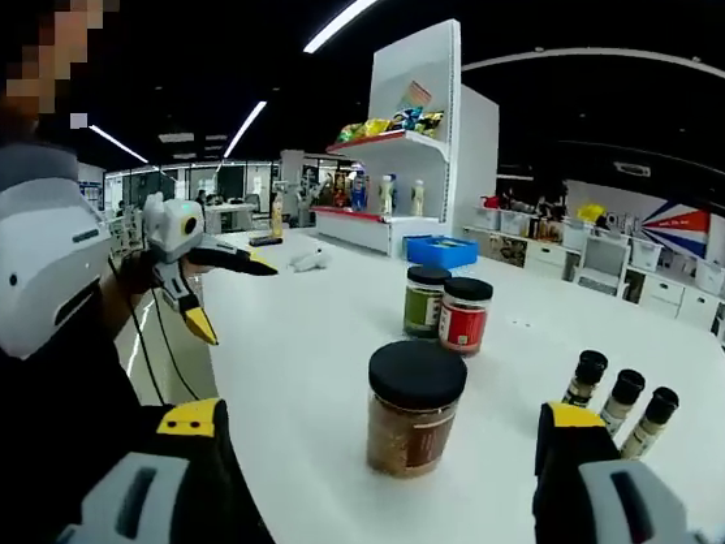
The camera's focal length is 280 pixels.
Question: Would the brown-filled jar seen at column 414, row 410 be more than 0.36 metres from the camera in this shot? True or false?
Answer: False

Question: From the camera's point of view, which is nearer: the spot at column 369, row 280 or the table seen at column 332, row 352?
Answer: The table seen at column 332, row 352

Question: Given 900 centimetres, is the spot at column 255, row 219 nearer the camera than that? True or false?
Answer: True

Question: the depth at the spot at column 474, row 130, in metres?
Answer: About 2.864 metres

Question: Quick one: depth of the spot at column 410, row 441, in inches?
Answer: About 7.9 inches

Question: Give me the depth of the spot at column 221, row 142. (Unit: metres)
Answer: About 5.863 metres

